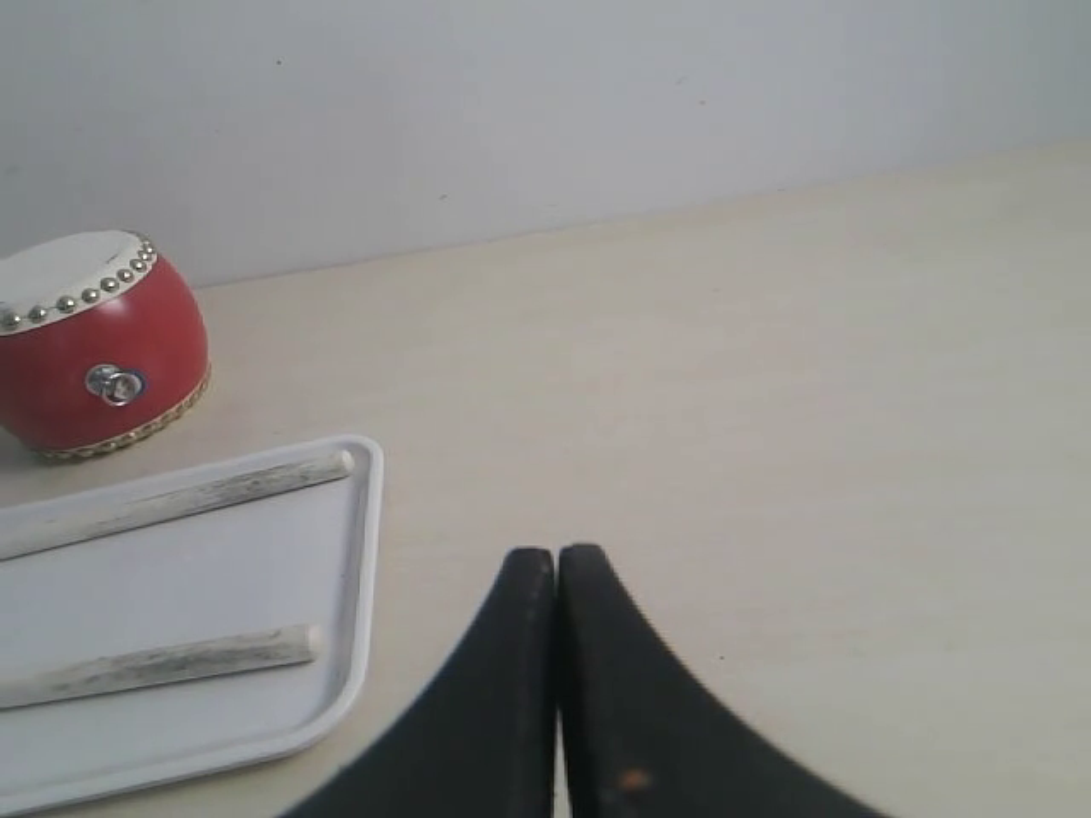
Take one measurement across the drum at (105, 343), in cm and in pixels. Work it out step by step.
True size ~ 14.0 cm
Edges: (105, 230), (105, 454)
Apparent size = 454 - 230 = 224 px
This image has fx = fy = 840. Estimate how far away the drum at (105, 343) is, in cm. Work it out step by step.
Distance from the camera = focal length * true size / apparent size = 840 * 14.0 / 224 = 52.5 cm
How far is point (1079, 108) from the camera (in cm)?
60.5
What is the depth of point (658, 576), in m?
0.354
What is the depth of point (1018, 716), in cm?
27.7
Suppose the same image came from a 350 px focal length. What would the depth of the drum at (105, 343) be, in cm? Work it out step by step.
Distance from the camera = focal length * true size / apparent size = 350 * 14.0 / 224 = 21.9 cm
